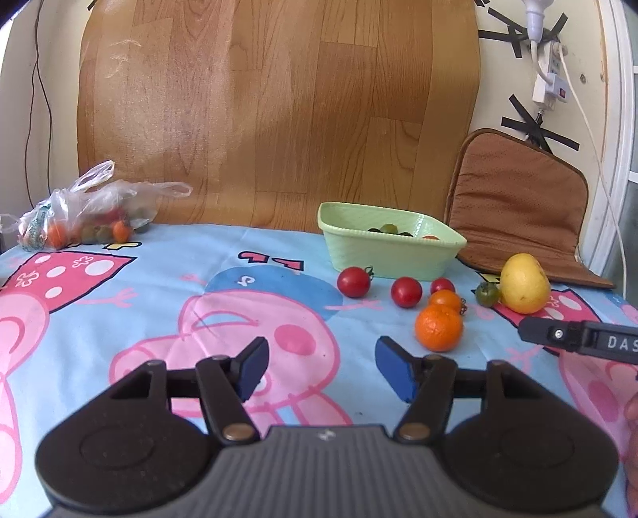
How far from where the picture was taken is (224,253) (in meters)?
0.34

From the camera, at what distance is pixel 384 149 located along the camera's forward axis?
17.88 inches

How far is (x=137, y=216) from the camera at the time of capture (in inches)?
14.44

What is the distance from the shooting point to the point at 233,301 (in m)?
0.25

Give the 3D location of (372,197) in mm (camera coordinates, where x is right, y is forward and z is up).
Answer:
(79, 494, 131)

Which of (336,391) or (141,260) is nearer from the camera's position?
(336,391)

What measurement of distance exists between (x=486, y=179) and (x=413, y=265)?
0.29 metres

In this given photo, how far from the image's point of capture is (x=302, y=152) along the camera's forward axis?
452 millimetres

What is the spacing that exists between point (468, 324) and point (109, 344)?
302 millimetres

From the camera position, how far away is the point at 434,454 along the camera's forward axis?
5.1 cm

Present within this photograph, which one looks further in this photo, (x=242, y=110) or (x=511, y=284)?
(x=242, y=110)

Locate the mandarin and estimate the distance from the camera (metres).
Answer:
(438, 327), 0.204 metres

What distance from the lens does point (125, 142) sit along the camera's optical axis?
425mm

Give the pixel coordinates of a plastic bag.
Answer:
(83, 211)

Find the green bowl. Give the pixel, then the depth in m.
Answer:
(382, 255), 0.306 m

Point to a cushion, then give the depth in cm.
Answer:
(518,199), 46.5 cm

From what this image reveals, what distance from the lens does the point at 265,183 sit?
18.79 inches

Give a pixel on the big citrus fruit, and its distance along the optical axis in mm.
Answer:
[524,283], 251 mm

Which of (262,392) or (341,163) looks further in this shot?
(341,163)

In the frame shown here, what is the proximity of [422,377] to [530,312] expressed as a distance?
0.25 m

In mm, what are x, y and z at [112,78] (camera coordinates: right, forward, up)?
(-403, 356, 369)

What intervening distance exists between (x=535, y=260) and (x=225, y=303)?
311 millimetres

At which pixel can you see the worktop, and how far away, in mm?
(167, 279), 270 mm
